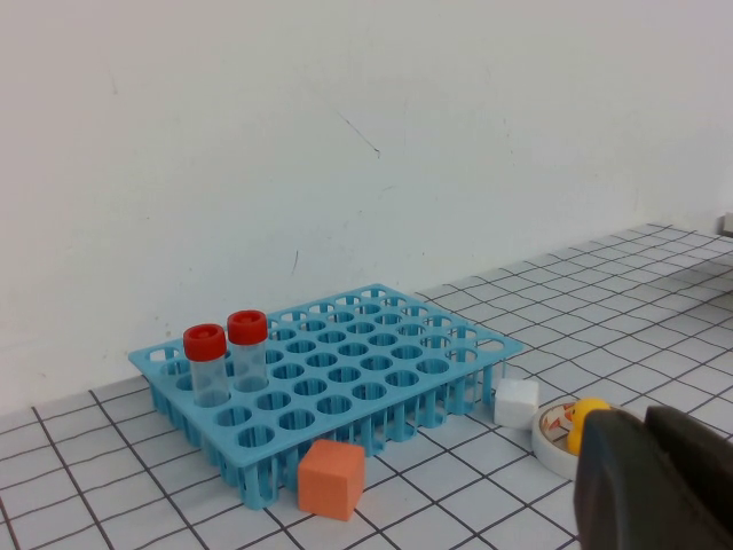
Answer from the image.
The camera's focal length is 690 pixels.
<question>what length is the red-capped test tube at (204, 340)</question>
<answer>6.0cm.</answer>
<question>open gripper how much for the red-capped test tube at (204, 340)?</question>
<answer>2.4cm.</answer>
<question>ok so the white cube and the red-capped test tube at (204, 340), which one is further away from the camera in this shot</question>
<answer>The white cube.</answer>
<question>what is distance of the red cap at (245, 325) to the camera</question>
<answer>51.3cm.</answer>
